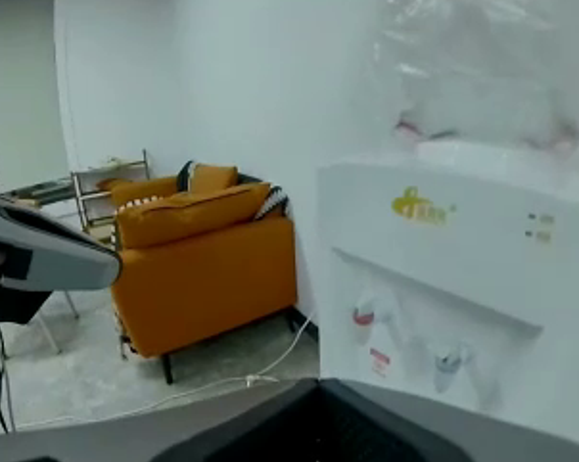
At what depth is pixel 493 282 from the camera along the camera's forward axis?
0.198 meters

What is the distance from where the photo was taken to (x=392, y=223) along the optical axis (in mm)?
269

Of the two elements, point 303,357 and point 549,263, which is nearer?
point 549,263

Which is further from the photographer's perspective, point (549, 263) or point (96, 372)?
point (96, 372)

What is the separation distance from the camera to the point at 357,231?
0.310 m

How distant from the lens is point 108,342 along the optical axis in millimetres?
1226

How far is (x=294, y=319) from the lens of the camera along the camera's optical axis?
1.312 meters

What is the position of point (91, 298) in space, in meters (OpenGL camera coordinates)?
(-1.226, -0.402, -1.599)

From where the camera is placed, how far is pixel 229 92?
1.378 m

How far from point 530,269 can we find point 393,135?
0.737ft

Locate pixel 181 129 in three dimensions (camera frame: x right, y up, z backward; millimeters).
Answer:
(-937, 870, -2379)

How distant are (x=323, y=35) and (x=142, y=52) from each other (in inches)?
98.52

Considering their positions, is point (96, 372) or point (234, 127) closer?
point (96, 372)

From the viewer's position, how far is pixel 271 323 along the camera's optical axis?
136.2cm

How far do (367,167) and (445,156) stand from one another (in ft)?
0.261

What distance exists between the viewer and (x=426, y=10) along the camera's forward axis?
8.80 inches

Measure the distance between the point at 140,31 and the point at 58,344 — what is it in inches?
106.48

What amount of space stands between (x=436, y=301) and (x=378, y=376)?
17.7cm

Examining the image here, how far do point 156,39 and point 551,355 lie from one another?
332.6 cm

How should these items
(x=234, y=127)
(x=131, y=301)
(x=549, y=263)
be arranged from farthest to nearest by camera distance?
(x=234, y=127) > (x=131, y=301) > (x=549, y=263)

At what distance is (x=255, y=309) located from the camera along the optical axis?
1155 millimetres

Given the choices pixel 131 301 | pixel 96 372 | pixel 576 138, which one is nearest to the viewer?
pixel 576 138

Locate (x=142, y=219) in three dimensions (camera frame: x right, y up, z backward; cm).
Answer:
(-44.2, 3.6, -83.6)
